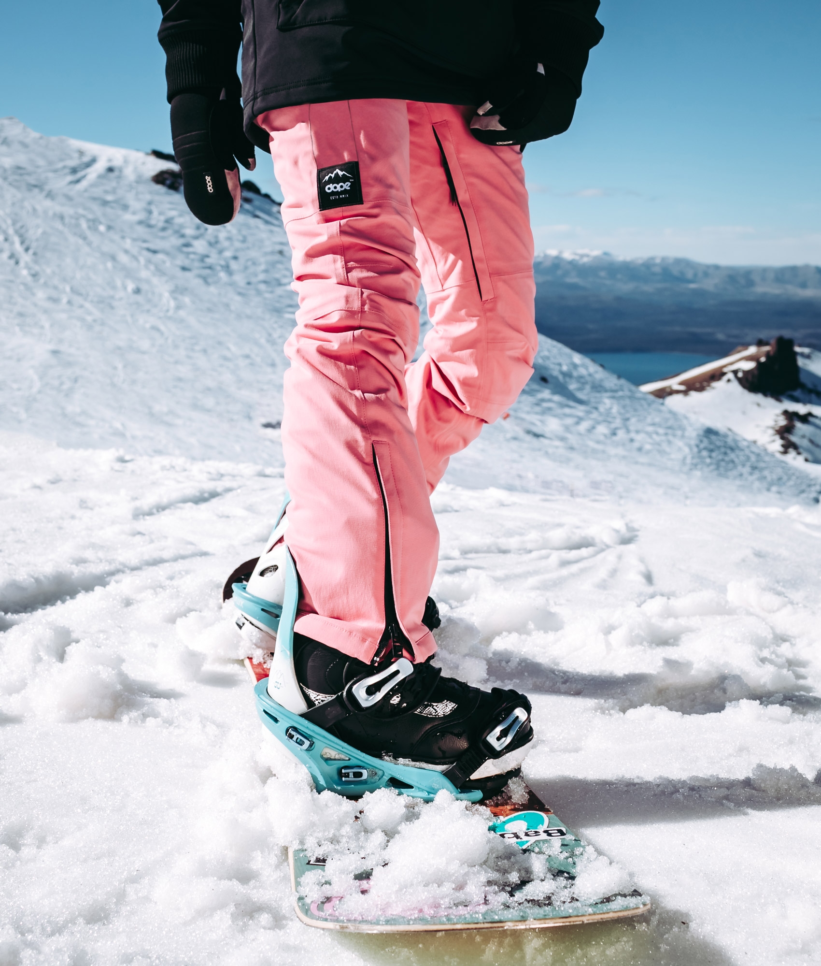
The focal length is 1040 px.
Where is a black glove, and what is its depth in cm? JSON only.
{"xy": [210, 154], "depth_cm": 136.3}
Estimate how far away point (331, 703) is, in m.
1.190
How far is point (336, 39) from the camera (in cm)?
117.8
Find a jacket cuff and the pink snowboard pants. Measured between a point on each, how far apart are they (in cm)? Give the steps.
Jacket cuff: at (200, 62), depth ≈ 134.1 cm
Pink snowboard pants: at (376, 339), depth ≈ 121.7 cm
Gap across the image ≈ 43.9 cm
Depth gap = 134.1 − 121.7 = 12.4 cm
Total distance = √(gap across the image² + depth gap²) = √(43.9² + 12.4²) = 45.6 cm
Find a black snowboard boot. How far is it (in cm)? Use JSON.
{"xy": [415, 715], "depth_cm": 120.9}
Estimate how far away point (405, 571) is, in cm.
118.6
